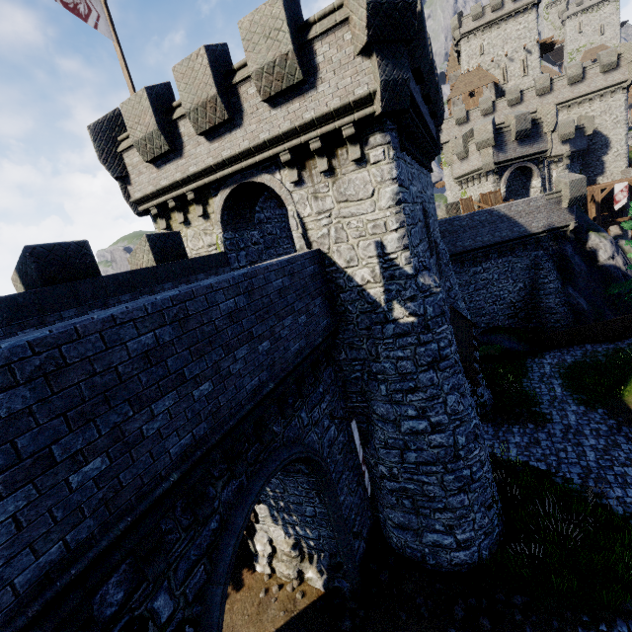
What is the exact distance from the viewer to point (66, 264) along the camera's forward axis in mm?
7523

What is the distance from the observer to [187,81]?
30.0 feet

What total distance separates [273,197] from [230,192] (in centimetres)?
630

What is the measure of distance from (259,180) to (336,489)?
10028 mm

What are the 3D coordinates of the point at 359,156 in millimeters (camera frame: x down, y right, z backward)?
(-4345, 1197, -8609)

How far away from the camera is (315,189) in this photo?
9.58 meters

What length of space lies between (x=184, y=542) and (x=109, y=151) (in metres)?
12.8

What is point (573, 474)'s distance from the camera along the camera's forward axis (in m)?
12.6

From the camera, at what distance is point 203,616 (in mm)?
5355

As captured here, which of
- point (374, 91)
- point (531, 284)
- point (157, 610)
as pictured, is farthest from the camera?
point (531, 284)

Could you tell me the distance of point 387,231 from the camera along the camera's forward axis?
9102mm

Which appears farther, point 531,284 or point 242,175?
point 531,284

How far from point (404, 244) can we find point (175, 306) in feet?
21.5

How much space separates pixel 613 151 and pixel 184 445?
54019 millimetres

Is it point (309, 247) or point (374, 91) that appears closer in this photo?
point (374, 91)

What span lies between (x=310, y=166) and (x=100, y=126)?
8151 mm

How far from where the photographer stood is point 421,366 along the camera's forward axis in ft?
31.8

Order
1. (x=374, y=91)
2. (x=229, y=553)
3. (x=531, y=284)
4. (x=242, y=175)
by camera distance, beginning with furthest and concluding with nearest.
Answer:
1. (x=531, y=284)
2. (x=242, y=175)
3. (x=374, y=91)
4. (x=229, y=553)

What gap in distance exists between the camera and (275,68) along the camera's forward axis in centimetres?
812

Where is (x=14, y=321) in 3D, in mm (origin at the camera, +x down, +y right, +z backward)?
(104, -5803, -6078)

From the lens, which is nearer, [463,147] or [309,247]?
[309,247]

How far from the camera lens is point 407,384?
983 cm

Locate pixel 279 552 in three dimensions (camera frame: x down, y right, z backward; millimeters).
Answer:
(8683, -1323, -11602)
